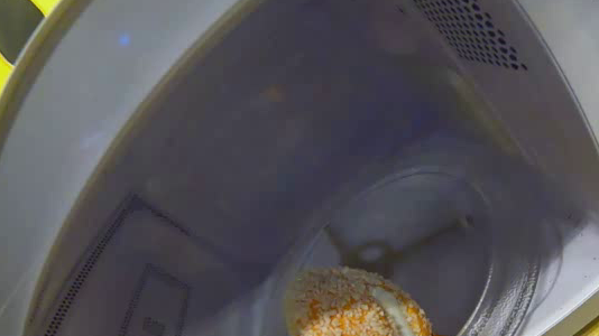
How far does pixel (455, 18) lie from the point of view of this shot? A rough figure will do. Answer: 95 mm
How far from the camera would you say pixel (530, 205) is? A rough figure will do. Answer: 163 mm
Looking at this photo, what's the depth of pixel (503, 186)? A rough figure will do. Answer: 191 mm
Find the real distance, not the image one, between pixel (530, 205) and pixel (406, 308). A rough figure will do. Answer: 102 mm
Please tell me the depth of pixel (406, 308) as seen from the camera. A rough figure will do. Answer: 119 mm
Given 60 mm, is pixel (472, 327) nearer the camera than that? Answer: No
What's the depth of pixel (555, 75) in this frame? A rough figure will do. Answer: 73 mm
